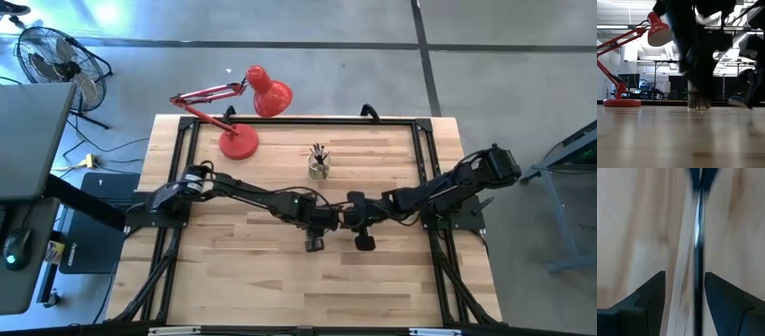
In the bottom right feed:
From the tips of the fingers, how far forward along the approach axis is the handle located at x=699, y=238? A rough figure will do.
Still 4 cm.
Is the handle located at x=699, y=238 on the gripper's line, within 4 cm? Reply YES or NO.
YES
